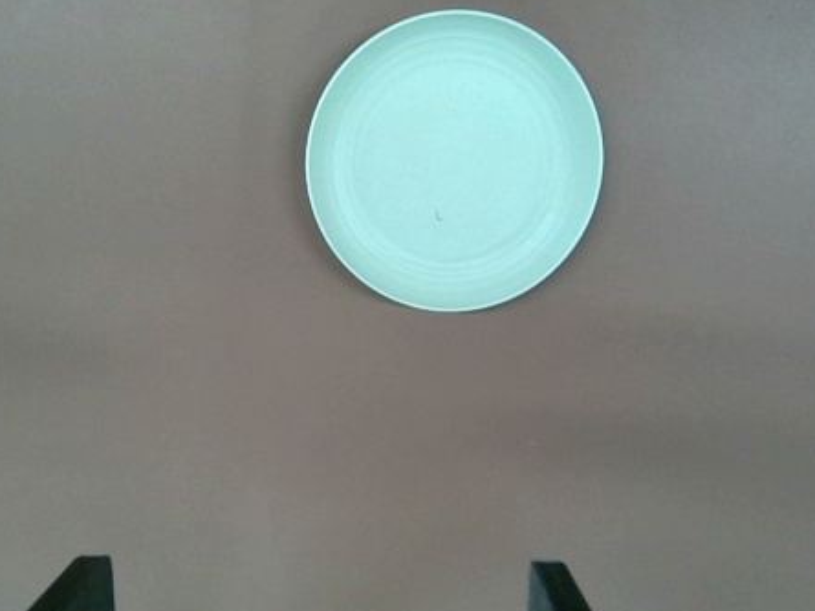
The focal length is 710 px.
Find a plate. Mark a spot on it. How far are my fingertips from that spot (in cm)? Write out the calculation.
Where the fingertips would meet: pixel (328, 577), depth ≈ 16.4 cm
Plate: pixel (453, 152), depth ≈ 55.5 cm
Ahead = object depth − fingertip depth = 55.5 − 16.4 = 39.1 cm
Right of the fingertips ≈ 7.2 cm
Down from the fingertips ≈ -19.0 cm
Total distance = √(ahead² + right² + down²) = √(39.1² + 7.2² + (-19.0)²) = 44.1 cm
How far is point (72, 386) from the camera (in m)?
0.62
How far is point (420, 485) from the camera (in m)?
0.64
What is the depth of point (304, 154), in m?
0.56
